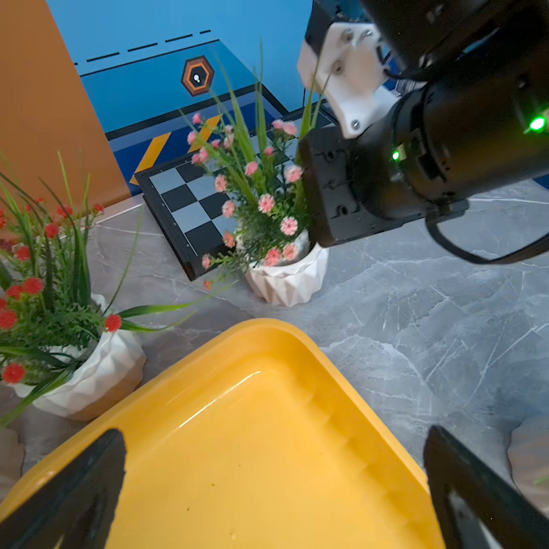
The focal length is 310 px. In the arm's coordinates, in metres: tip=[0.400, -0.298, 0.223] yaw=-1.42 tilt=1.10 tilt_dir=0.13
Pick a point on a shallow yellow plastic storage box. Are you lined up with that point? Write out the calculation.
Shallow yellow plastic storage box: pixel (266, 460)
Going straight down, the gripper lands at: (264, 486)
Error right in the image ≈ 0.001 m
Error up in the image ≈ 0.018 m
Image right, in the arm's axes = (cos(yaw), sin(yaw)) = (cos(-1.42), sin(-1.42)) = (0.150, -0.989)
Image up, in the arm's axes = (-sin(yaw), cos(yaw)) = (0.989, 0.150)
Move = error right × image right + error up × image up = 0.001 × (0.150, -0.989) + 0.018 × (0.989, 0.150) = (0.018, 0.002) m
Target = tip + move = (0.400, -0.298) + (0.018, 0.002) = (0.418, -0.296) m
Distance to move = √(0.018² + 0.002²) = 0.018 m
Lined up (within 0.02 m)? 0.018 < 0.02, so yes
